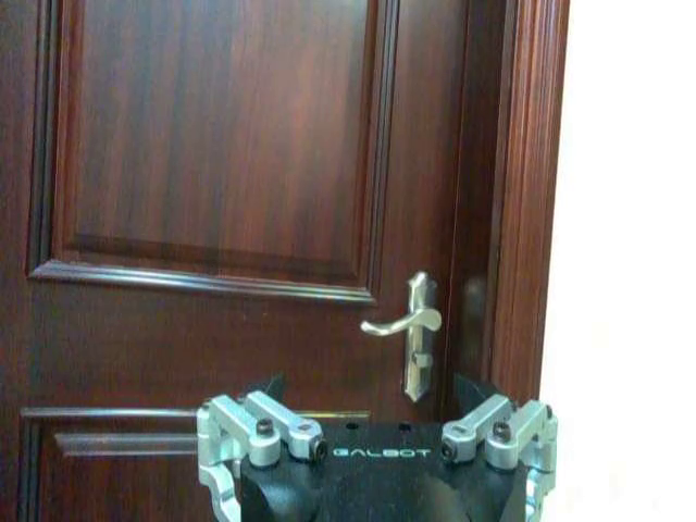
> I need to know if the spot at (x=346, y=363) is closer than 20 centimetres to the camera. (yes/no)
No.
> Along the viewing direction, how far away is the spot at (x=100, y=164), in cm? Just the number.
46.5
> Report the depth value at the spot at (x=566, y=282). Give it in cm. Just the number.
48.2
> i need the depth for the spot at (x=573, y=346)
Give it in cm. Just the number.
48.9
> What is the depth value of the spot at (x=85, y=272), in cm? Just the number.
46.0
